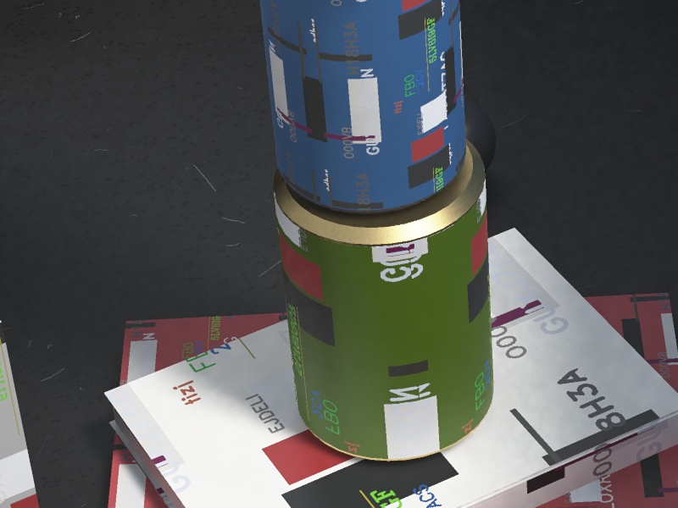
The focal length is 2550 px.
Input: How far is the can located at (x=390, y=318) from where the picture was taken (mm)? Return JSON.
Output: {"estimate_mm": 882}
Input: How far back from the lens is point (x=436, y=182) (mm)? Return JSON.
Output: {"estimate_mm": 864}
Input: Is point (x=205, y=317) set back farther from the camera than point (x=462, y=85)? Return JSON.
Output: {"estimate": true}
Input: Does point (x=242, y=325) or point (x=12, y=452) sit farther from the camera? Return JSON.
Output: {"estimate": "point (x=242, y=325)"}
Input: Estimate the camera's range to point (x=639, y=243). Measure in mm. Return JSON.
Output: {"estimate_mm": 1058}
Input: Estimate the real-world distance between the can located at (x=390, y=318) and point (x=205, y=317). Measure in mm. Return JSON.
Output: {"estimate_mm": 161}
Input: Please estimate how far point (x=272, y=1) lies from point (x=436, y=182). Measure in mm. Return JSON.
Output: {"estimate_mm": 88}
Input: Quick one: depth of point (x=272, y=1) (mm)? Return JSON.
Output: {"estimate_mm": 824}
